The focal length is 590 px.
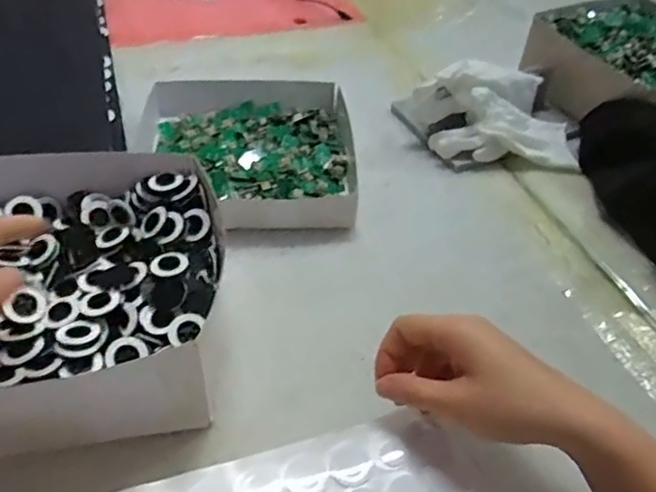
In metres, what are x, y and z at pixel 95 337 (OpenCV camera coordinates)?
(-0.156, 0.062, 0.408)

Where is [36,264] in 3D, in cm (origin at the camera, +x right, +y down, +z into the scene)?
(-22.1, 1.4, 46.2)

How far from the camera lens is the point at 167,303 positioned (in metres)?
0.43

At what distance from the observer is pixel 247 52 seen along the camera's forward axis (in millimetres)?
810

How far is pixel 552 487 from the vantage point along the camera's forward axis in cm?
39.4

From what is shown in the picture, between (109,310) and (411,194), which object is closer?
(109,310)

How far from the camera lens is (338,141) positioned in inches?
25.21

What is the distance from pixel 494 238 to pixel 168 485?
0.37 m

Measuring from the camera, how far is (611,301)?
0.53 m

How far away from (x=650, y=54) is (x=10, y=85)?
2.349ft

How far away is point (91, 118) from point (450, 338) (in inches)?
18.03

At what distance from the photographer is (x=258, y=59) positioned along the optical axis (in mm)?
798

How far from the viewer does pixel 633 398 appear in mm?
455

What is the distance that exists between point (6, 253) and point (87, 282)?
69 millimetres

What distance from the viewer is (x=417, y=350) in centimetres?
38.7

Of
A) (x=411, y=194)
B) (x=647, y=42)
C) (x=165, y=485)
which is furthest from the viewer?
(x=647, y=42)

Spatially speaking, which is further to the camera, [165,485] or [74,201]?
[74,201]

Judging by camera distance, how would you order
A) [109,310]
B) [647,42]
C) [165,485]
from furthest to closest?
[647,42], [109,310], [165,485]

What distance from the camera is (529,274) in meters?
0.55

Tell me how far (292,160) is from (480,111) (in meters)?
0.21

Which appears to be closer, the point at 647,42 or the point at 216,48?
the point at 647,42

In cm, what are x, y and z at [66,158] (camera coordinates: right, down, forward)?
(-21.2, -7.1, 49.2)

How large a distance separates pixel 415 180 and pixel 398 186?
22 mm
